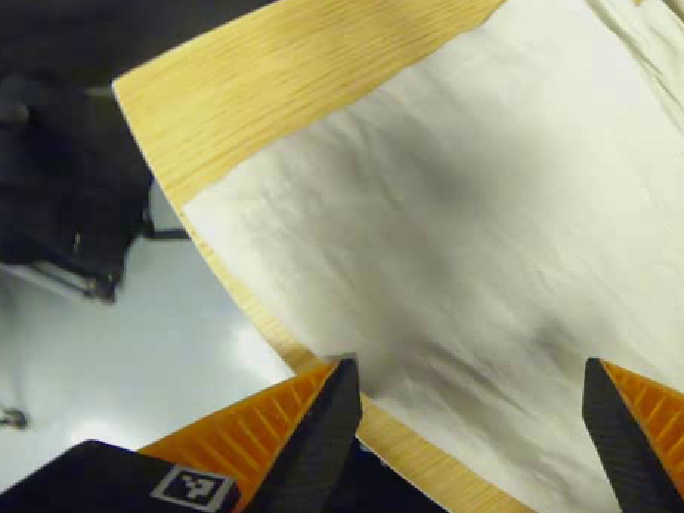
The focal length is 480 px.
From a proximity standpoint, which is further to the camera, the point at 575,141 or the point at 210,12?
the point at 210,12

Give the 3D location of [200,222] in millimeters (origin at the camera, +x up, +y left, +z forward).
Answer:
(12, 54, 174)

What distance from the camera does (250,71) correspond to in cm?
18.2

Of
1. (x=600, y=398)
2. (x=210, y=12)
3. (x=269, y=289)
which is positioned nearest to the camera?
(x=600, y=398)

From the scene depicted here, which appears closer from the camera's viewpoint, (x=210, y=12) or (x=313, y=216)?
(x=313, y=216)

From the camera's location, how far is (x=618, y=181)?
0.185 metres

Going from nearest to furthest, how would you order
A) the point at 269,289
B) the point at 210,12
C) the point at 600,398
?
the point at 600,398
the point at 269,289
the point at 210,12

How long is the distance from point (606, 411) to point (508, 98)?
15.1cm

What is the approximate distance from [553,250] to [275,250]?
0.111m

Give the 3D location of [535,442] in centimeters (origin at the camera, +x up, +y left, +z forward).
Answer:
(-9.1, -7.2, 17.0)

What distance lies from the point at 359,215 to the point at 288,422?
0.092 m

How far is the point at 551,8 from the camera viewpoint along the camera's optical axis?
189 millimetres

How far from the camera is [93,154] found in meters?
0.782

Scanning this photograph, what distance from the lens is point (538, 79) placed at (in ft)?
0.613

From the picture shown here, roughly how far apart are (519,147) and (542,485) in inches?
6.63

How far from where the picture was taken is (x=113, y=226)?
3.042ft

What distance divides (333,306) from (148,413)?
3.296 ft

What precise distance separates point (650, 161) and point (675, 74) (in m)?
0.069

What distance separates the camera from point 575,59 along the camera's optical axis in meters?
0.188

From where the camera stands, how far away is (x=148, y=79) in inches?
6.99

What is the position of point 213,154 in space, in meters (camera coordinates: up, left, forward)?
(0.043, 0.052, 0.179)

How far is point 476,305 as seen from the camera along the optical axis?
17.7 centimetres
